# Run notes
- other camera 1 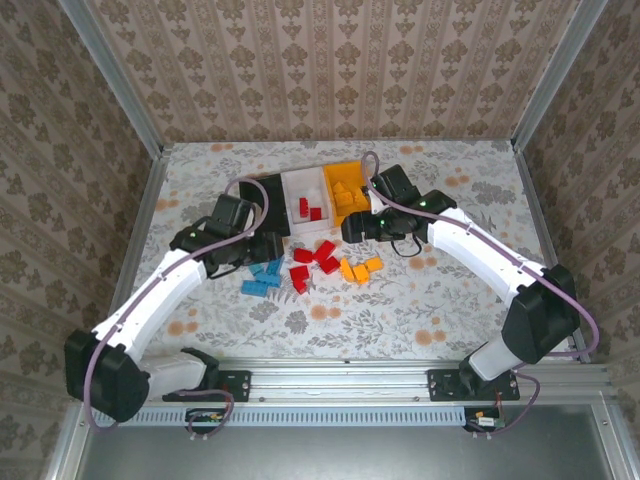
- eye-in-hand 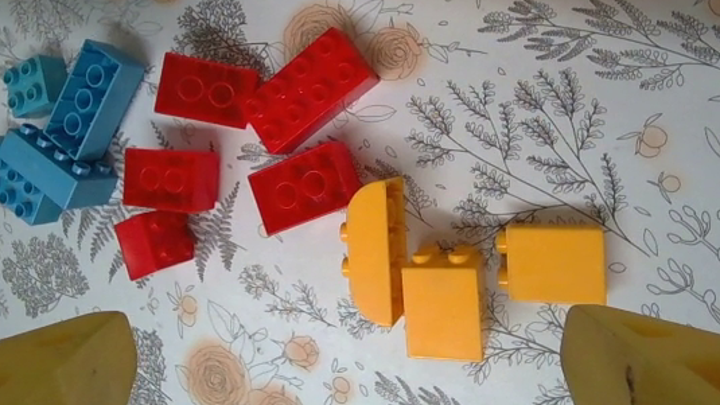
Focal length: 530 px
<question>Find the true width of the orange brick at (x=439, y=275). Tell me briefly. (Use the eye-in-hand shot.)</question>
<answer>Probably around 3 cm.</answer>
